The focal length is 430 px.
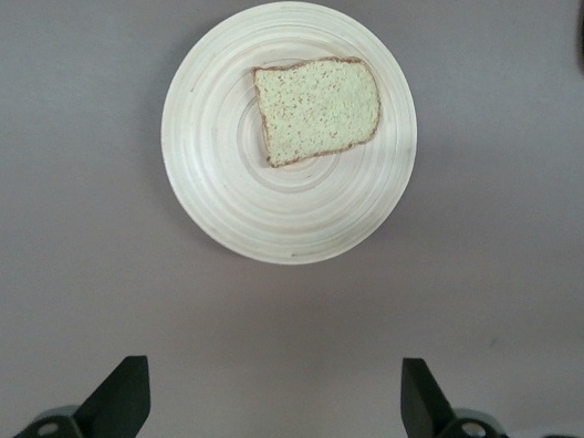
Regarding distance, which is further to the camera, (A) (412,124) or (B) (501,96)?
(B) (501,96)

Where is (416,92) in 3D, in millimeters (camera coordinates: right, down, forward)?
(165, -168, 563)

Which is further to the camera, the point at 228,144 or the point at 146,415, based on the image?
the point at 228,144

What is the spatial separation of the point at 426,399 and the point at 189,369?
0.534 m

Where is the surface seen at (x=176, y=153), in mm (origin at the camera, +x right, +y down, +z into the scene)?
(-133, -76, 496)

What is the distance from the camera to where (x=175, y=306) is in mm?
573

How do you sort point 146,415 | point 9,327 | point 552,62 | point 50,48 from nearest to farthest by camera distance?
point 146,415
point 50,48
point 9,327
point 552,62

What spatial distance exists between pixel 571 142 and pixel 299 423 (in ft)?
1.897

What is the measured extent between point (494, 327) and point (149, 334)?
517 millimetres

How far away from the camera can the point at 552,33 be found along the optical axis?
56.9 centimetres

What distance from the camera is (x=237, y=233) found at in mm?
532

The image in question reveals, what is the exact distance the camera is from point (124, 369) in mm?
142

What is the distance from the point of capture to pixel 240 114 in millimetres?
521

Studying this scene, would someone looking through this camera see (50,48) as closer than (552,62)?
Yes

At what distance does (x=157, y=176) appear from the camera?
535 millimetres

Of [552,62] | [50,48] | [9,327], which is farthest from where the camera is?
[552,62]

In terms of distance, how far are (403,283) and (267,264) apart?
0.201m

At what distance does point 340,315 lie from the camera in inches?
24.23

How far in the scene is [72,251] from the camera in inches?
21.05

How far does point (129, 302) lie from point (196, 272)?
0.093 meters

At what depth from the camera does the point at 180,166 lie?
0.502 meters

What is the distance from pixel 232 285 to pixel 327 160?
0.210 m

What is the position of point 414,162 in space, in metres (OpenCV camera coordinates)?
(0.167, -0.078, 0.584)
